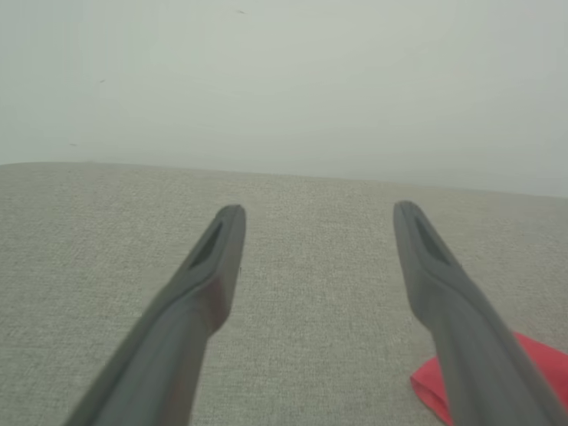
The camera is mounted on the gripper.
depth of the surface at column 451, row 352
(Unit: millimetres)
67 mm
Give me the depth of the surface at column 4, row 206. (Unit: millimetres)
373 mm
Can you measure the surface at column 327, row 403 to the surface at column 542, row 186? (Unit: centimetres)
63.2 cm
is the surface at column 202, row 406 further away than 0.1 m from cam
yes
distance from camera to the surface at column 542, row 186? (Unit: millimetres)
630 mm
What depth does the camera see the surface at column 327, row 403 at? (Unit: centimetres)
21.1 cm
